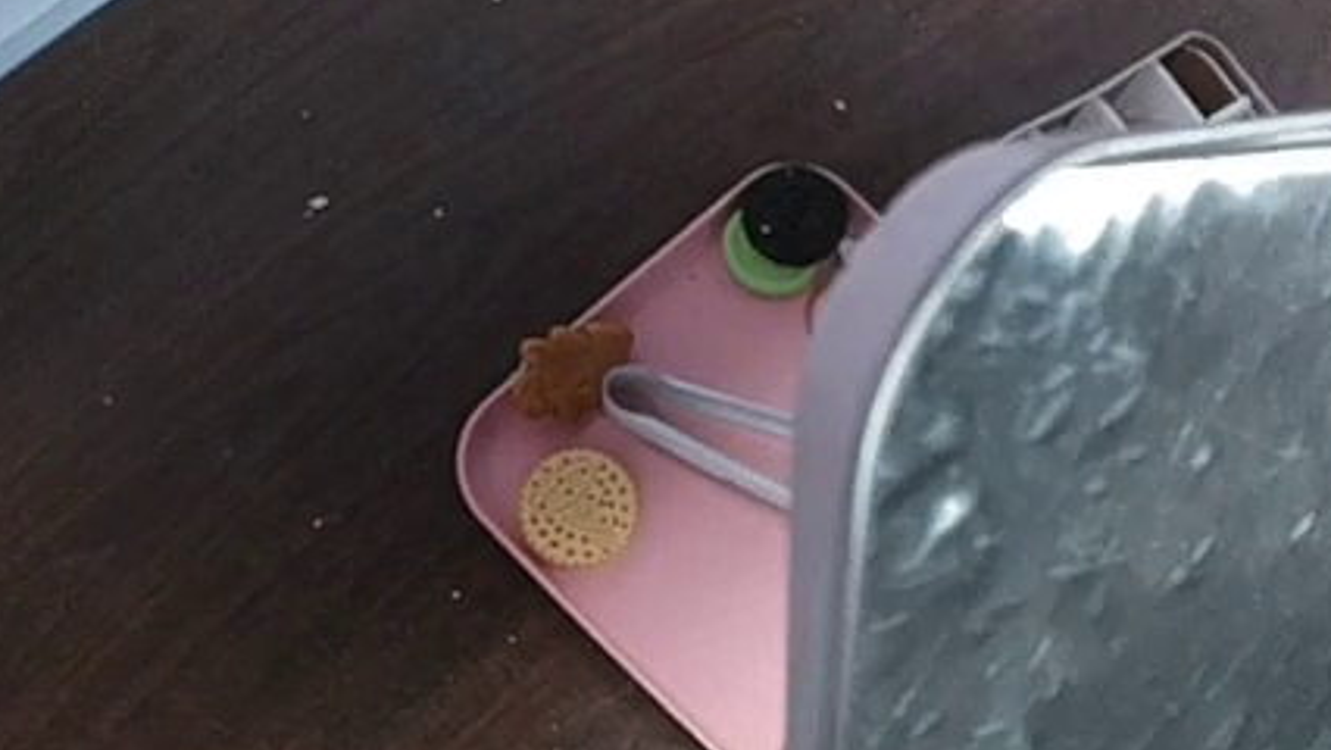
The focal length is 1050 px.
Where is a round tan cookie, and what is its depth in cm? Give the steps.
Location: (579, 498)
Opposite edges: (579, 448), (579, 567)
Size in pixels = 567 - 448 = 119 px
True size ≈ 4.7 cm
Distance = focal length * true size / size in pixels = 1050 * 4.7 / 119 = 41.5 cm
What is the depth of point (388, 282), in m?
0.431
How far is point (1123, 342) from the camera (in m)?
0.093
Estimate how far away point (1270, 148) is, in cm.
9.8
